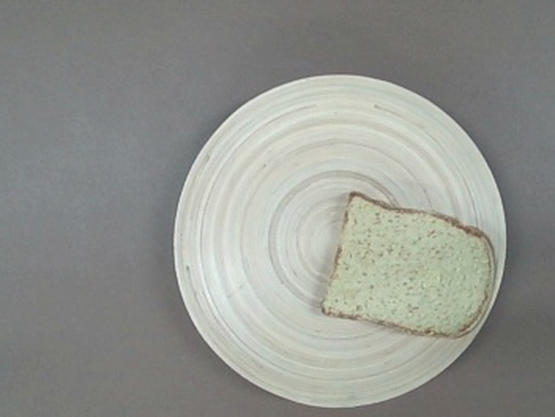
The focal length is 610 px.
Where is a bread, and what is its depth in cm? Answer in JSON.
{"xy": [412, 269], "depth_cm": 55.6}
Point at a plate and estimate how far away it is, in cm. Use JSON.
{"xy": [275, 174], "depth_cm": 57.5}
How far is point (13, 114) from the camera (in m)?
0.59
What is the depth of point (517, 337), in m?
0.60
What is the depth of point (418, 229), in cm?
55.5
